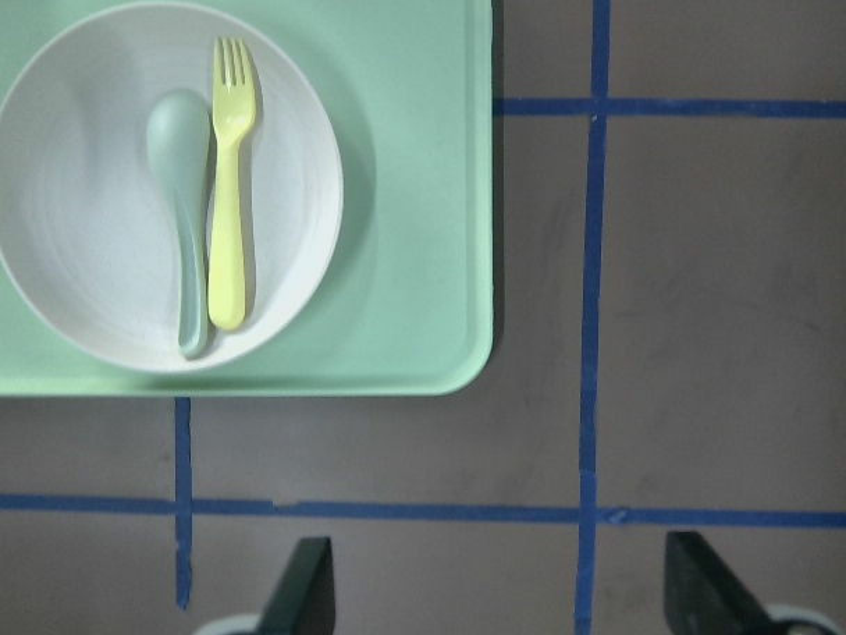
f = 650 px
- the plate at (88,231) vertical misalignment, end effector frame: 9 centimetres up
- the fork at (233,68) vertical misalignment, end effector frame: 18 centimetres up
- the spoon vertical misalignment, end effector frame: 14 centimetres up
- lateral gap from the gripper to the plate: 23 centimetres to the left
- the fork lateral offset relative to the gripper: 13 centimetres to the left
